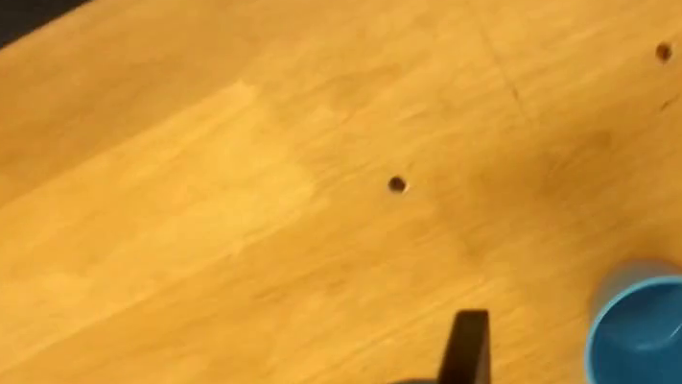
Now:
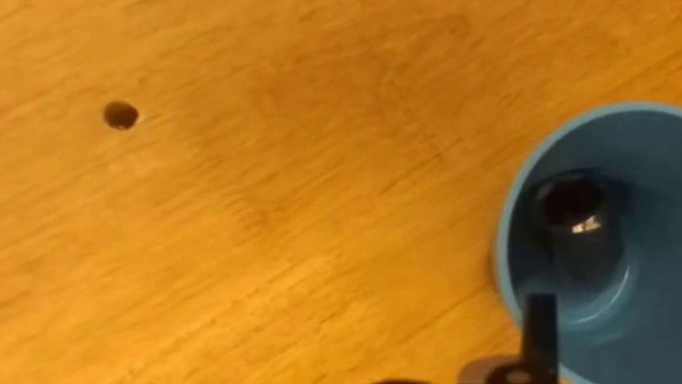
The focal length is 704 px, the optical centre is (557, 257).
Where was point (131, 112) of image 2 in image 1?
[402, 184]
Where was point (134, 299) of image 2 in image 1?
[398, 290]
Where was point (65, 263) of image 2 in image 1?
[364, 267]
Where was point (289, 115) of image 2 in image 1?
[491, 191]
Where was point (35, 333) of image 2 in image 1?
[348, 303]
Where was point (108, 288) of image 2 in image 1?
[385, 283]
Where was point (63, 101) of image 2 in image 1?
[367, 175]
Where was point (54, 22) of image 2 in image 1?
[364, 128]
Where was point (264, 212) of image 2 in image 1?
[472, 249]
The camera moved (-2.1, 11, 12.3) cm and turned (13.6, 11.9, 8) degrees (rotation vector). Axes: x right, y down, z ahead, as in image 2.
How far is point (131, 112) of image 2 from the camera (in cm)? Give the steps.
Same point in image 1: (402, 184)
Lens distortion: small
With the camera's turn undone = (402, 184) rotated by (-13.6, -11.9, -8) degrees = (239, 388)
Shift in y = 388 - 112 = 276 px
Pixels from centre = 388 - 257 = 131 px
Depth = (focal length · move down - pixels from centre · move ahead) / shift = (704 · 11 - 131 · 12.3) / 276 = (7744 - 1611.3) / 276 = 6132.7 / 276 = 22.2 cm
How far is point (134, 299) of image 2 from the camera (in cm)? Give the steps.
Same point in image 1: (398, 290)
Lens distortion: small
With the camera's turn undone = (398, 290) rotated by (-13.6, -11.9, -8) degrees = (242, 508)
Shift in y = 508 - 299 = 209 px
Pixels from centre = 508 - 257 = 251 px
Depth = (focal length · move down - pixels from centre · move ahead) / shift = (704 · 11 - 251 · 12.3) / 209 = (7744 - 3087.3) / 209 = 4656.7 / 209 = 22.3 cm
